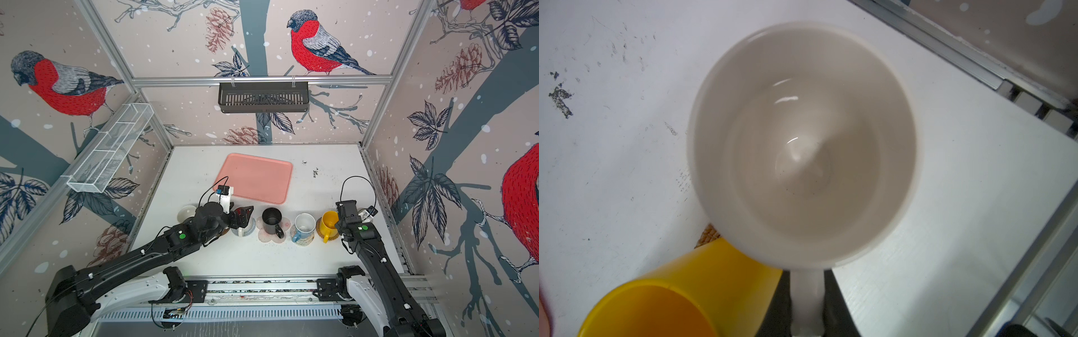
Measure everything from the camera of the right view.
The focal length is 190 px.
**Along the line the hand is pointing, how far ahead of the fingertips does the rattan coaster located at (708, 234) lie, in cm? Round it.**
Something like 8cm.

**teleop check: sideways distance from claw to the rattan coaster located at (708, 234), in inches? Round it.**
My estimate is 4in left.

